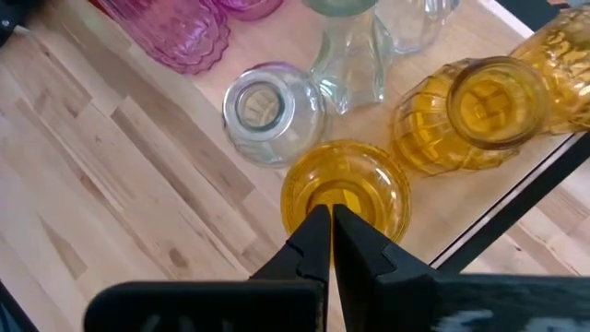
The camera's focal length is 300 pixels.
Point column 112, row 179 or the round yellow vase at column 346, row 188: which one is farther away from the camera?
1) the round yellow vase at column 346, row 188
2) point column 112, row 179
2) point column 112, row 179
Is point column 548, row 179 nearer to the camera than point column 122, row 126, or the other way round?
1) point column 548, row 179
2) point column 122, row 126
1) point column 548, row 179
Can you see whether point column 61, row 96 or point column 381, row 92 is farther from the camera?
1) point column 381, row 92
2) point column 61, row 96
2) point column 61, row 96
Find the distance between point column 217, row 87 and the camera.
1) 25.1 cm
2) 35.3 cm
1) 25.1 cm
